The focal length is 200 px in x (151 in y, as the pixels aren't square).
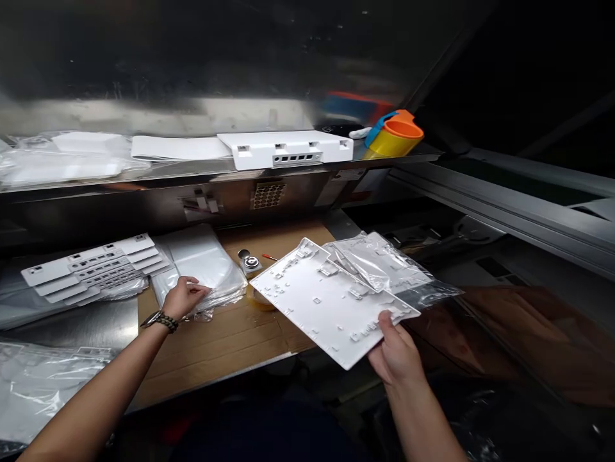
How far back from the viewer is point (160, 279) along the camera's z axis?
47.0 cm

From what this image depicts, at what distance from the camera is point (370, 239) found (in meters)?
0.695

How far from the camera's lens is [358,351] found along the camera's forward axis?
325 millimetres

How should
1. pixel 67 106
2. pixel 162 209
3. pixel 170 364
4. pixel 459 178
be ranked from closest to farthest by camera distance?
pixel 67 106 < pixel 170 364 < pixel 162 209 < pixel 459 178

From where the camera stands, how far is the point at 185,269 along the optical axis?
1.649 feet

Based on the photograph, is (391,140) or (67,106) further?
(391,140)

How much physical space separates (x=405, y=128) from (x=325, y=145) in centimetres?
18.4

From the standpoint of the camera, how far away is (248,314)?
0.507 m

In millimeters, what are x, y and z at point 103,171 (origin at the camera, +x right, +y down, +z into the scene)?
(-284, -111, 231)

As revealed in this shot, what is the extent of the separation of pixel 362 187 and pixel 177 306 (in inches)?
37.27

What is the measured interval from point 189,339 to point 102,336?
20.9 centimetres

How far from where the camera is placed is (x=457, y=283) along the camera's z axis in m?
1.183

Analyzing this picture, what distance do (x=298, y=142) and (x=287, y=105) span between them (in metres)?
0.137

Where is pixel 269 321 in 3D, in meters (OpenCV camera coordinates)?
(-0.101, 0.316, 0.516)

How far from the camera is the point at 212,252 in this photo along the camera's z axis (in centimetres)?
56.0

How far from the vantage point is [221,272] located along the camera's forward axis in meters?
0.526

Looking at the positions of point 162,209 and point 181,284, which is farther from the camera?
point 162,209

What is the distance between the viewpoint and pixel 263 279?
372mm

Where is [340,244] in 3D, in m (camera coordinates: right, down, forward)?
(0.095, 0.055, 0.648)

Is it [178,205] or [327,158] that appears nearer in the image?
[327,158]

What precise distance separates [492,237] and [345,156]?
580 millimetres

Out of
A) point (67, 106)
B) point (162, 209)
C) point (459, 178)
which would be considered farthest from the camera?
point (459, 178)

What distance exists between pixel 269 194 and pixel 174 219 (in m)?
0.326
